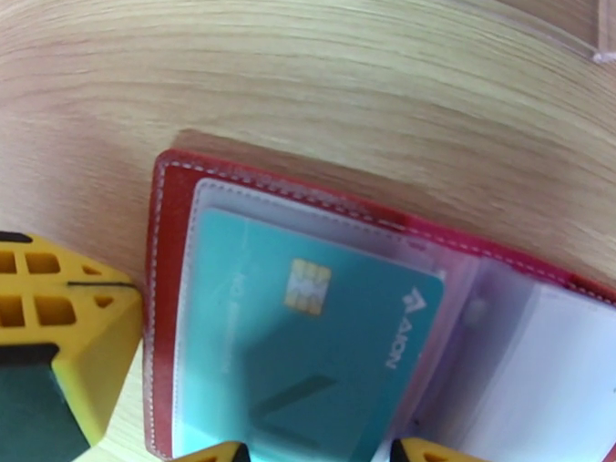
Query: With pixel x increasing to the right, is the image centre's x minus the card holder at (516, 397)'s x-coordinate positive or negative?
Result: Negative.
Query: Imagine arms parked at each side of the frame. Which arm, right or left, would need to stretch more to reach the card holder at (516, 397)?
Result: Left.
